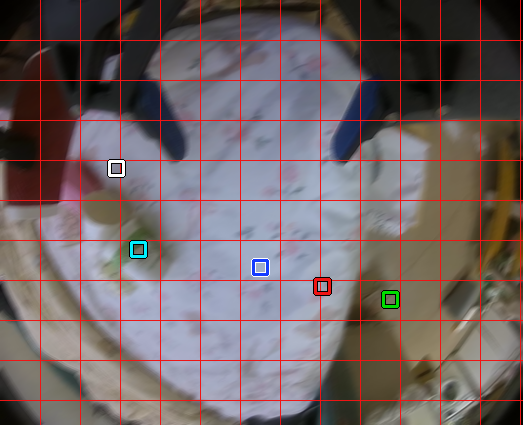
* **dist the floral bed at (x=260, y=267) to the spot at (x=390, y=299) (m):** 0.93
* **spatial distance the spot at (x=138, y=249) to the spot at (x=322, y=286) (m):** 0.23
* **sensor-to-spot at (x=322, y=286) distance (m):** 0.22
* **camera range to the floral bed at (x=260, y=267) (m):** 0.25
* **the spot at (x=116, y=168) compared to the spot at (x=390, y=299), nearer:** spot at (x=116, y=168)
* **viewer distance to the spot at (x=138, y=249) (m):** 0.21
